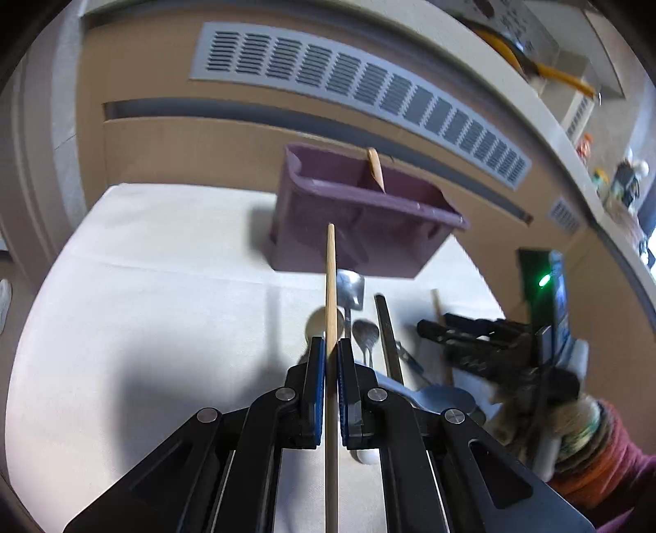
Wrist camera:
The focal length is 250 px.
The caddy at pixel (361,213) sits 20 cm from the camera.
Pixel (202,131) is at a depth of 26 cm.
A string stretched from pixel (371,391) to pixel (470,301) would measure 31 cm.
